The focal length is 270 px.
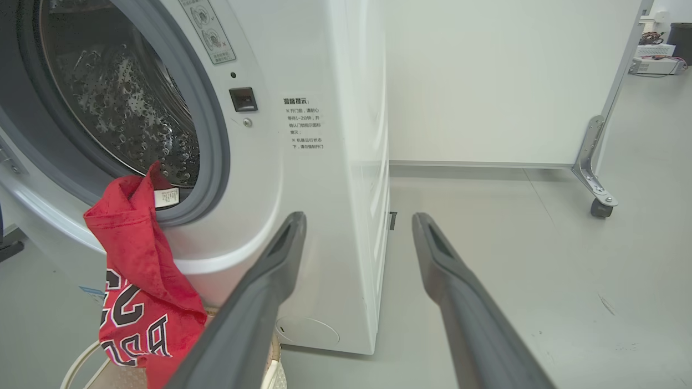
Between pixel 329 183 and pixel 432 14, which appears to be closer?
pixel 329 183

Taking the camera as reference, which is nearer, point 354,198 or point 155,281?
point 354,198

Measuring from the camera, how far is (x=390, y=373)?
1.485ft

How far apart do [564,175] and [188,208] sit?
41.32 inches

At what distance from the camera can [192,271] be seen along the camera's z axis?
38.9cm

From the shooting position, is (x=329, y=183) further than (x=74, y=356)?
No

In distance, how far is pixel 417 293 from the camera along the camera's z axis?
57.4 cm

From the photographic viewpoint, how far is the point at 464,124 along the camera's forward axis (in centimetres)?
79.1

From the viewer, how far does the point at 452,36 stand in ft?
2.177

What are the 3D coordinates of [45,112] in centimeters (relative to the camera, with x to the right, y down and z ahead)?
(-39.6, -10.8, 33.9)

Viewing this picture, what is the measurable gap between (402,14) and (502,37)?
0.808ft

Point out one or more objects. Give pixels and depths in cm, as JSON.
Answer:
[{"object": "Chinese notice", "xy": [304, 123], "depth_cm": 22.4}]

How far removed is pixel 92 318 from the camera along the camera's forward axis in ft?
1.991

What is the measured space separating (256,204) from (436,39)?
24.83 inches

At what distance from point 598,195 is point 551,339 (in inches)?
17.75

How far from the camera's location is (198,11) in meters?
0.202

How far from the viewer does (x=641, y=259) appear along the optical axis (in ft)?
1.889

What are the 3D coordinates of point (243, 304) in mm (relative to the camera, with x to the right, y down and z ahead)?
(-24, 26, 63)
